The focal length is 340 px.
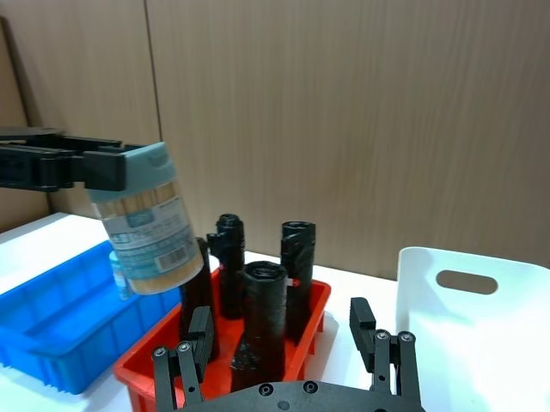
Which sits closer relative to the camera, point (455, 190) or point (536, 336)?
point (536, 336)

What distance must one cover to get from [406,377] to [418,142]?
0.459m

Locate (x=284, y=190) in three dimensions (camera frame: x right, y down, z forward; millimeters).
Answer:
(22, -31, 636)

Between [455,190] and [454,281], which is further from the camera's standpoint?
[454,281]

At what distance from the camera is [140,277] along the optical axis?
0.194 m

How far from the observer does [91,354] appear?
0.390 meters

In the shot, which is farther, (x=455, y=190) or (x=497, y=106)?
(x=455, y=190)

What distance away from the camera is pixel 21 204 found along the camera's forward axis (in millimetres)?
826

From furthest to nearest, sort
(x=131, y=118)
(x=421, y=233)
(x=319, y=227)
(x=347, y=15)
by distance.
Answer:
(x=131, y=118) → (x=319, y=227) → (x=421, y=233) → (x=347, y=15)

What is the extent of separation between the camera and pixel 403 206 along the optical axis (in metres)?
0.560

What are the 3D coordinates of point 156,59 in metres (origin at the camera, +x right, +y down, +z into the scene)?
(-0.222, -0.281, 0.642)

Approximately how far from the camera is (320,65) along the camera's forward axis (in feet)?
1.760

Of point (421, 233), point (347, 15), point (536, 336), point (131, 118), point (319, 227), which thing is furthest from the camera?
point (131, 118)

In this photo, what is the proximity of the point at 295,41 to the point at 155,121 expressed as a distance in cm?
32.7

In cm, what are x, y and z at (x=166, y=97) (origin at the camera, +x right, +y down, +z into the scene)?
(-21.1, -21.5, 66.3)

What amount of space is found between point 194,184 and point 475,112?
0.514 meters

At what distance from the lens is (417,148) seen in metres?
0.522

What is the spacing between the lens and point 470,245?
1.764ft

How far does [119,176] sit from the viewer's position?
0.167m

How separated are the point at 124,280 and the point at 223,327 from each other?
170mm

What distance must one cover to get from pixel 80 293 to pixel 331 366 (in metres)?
0.411

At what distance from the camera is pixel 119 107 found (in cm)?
71.0

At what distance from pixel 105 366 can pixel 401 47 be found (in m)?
0.584
